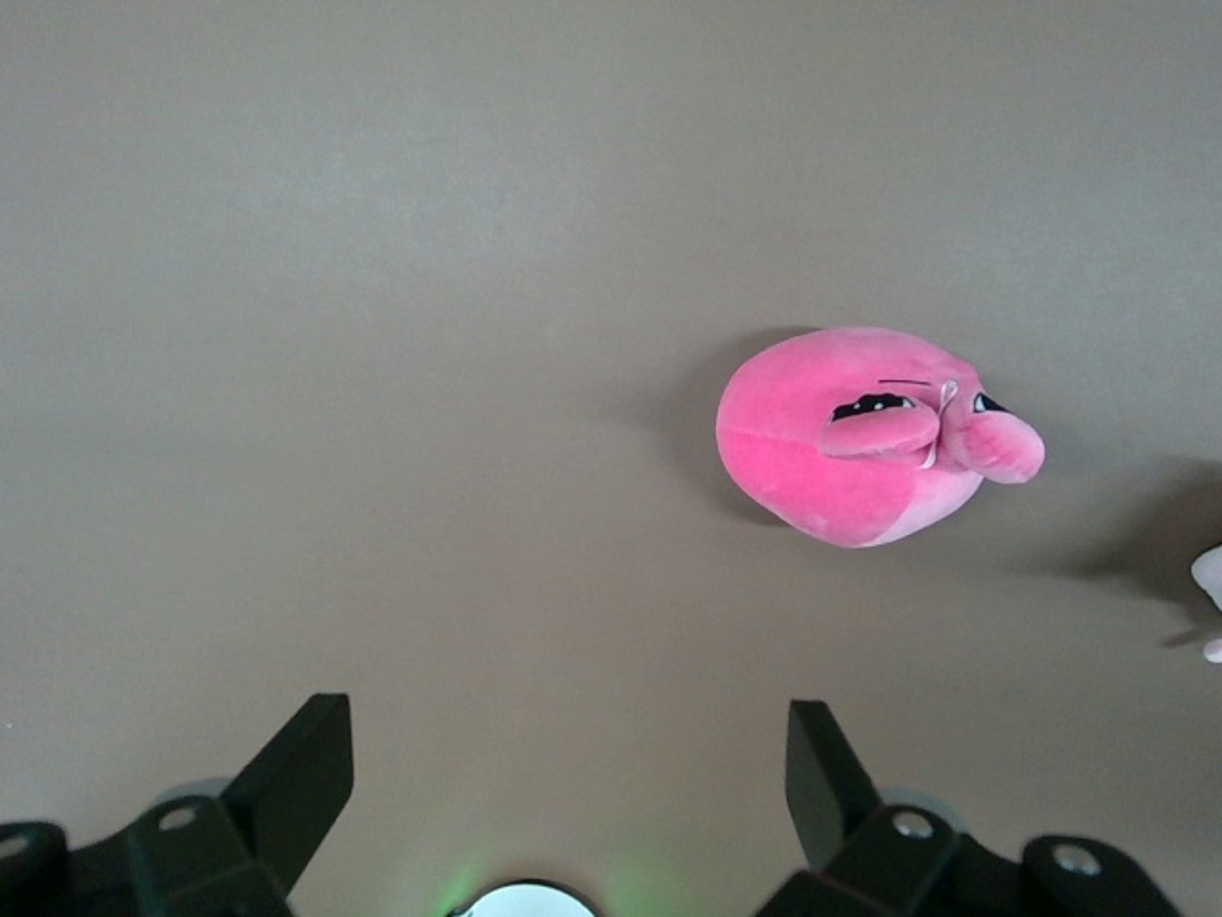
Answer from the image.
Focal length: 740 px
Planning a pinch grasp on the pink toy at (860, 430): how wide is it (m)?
approx. 0.164 meters

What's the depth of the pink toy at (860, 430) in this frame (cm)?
approx. 40.4 centimeters

